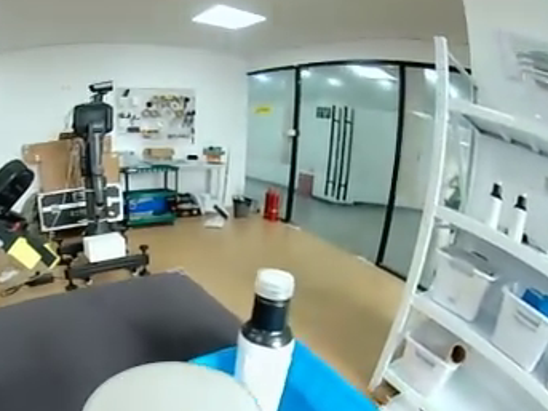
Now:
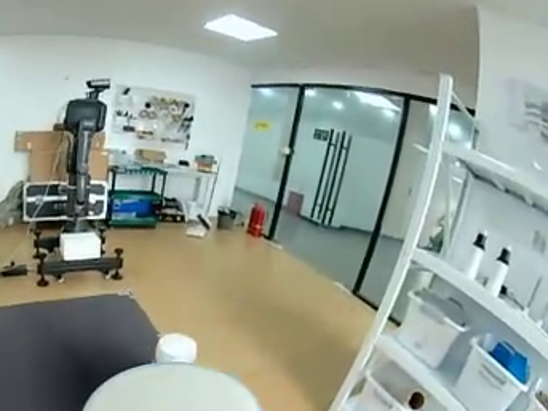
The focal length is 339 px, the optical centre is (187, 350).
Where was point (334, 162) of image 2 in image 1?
[340, 138]
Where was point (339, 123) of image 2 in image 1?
[339, 99]
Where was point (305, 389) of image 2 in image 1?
[346, 360]
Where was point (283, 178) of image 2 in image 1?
[292, 160]
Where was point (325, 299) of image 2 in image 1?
[350, 274]
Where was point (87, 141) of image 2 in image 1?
[98, 143]
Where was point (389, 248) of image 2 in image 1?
[405, 217]
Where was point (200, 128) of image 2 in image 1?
[203, 121]
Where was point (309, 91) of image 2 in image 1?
[304, 72]
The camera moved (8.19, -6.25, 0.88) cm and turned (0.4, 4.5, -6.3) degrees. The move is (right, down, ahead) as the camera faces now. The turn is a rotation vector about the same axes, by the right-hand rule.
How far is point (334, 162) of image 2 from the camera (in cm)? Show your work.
Match in image 1: (340, 138)
Lens distortion: too large to triangulate
Depth ~ 315.5 cm
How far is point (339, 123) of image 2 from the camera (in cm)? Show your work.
Match in image 1: (339, 99)
Lens distortion: too large to triangulate
Depth ~ 292.5 cm
